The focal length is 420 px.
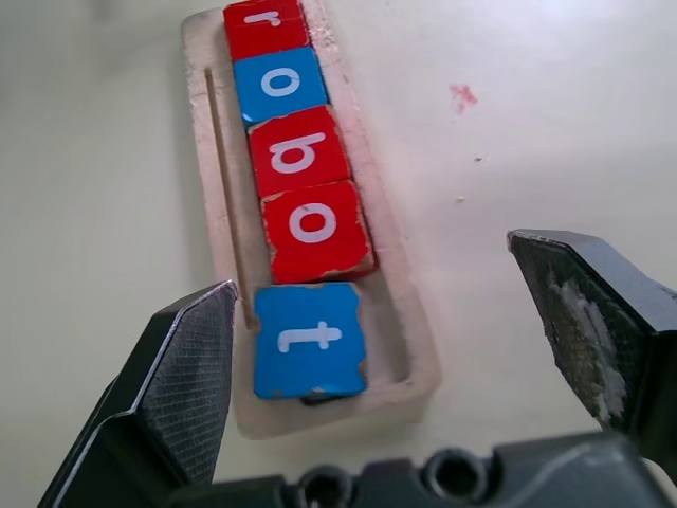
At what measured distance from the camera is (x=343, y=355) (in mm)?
108

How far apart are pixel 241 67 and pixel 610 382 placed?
5.76 inches

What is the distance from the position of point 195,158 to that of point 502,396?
0.124 meters

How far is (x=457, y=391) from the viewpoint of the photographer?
0.378ft

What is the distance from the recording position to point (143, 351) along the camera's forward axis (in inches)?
2.72

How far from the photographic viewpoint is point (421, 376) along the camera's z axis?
0.111 metres

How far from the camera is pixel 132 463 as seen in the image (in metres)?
0.060

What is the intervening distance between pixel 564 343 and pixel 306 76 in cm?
12.0

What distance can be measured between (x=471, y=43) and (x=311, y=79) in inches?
2.73

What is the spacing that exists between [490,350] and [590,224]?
0.055 meters

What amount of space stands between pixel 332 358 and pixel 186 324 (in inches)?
1.70

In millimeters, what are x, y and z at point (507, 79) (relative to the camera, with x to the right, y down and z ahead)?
(67, -67, 159)

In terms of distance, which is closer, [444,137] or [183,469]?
[183,469]

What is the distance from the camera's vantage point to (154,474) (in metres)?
0.063

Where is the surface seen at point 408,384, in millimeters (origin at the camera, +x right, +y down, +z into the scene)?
(20, 34, 110)

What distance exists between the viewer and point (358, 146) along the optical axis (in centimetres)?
14.2

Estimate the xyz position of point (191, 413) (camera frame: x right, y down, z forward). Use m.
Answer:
(-0.025, 0.028, 0.072)

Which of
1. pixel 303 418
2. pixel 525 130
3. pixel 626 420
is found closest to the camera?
pixel 626 420

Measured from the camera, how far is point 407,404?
114mm

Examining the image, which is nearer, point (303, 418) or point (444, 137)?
point (303, 418)

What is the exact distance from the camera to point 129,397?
61 millimetres

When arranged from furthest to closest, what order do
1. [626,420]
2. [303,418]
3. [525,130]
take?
1. [525,130]
2. [303,418]
3. [626,420]
